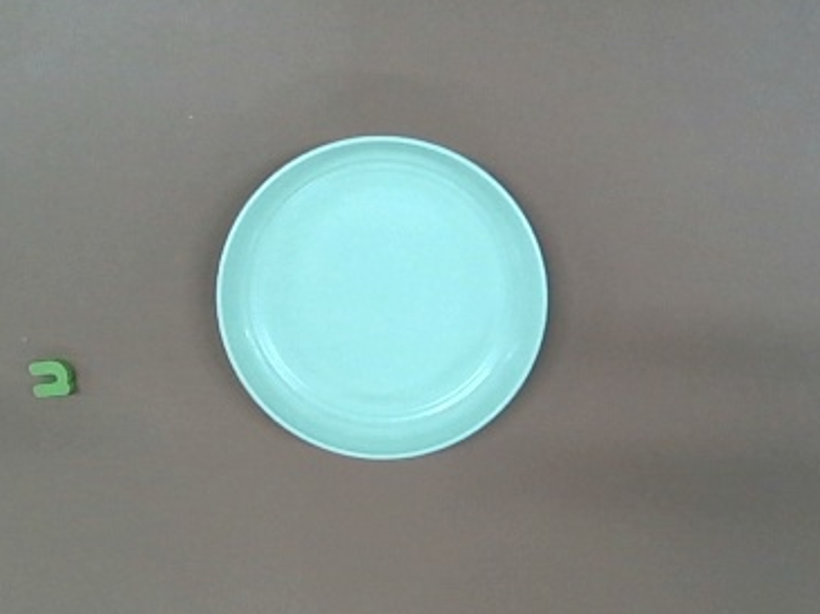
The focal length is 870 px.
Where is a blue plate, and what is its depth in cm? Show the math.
Pixel: (383, 286)
Edges: (217, 298), (546, 298)
Span in the image = 546 - 217 = 329 px
True span ≈ 19.9 cm
Depth = focal length × true span / span in the image = 870 × 19.9 / 329 = 52.6 cm
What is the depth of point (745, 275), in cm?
54.5
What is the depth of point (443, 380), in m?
0.55
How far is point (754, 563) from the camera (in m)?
0.59
